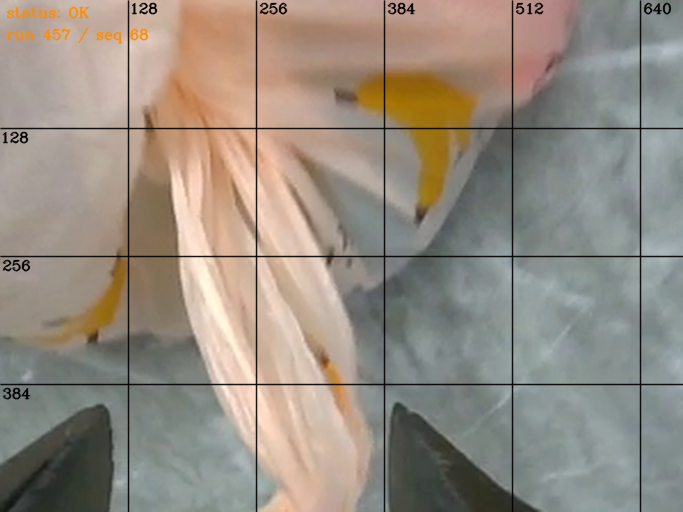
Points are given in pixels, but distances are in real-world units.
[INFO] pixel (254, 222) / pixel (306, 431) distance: 2.2 inches.
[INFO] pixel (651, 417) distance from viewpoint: 12.6 inches.
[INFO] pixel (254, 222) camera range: 9.0 inches.
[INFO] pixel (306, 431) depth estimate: 8.1 inches.
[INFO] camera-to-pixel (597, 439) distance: 12.6 inches.
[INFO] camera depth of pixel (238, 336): 8.2 inches.
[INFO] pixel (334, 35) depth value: 8.6 inches.
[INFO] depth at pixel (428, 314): 12.7 inches.
